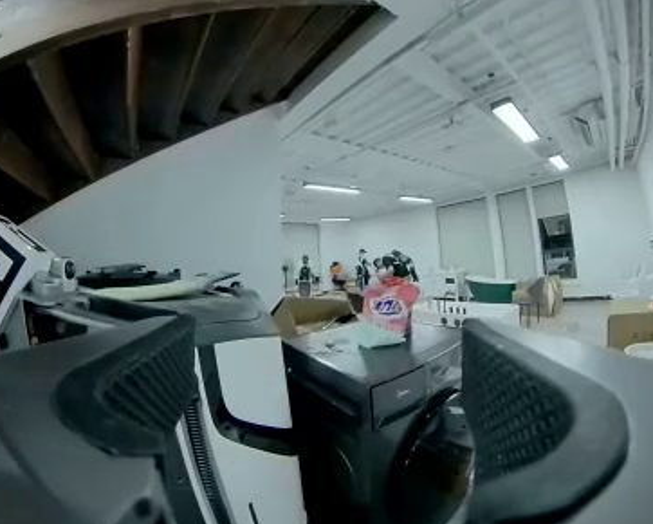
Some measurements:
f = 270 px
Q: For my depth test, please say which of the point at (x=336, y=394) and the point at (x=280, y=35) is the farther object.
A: point at (x=280, y=35)
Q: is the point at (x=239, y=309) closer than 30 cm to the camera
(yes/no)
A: no
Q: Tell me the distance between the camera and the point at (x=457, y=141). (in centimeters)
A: 318.8
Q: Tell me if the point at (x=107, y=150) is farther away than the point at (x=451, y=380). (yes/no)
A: yes
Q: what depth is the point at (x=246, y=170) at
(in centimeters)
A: 187.3
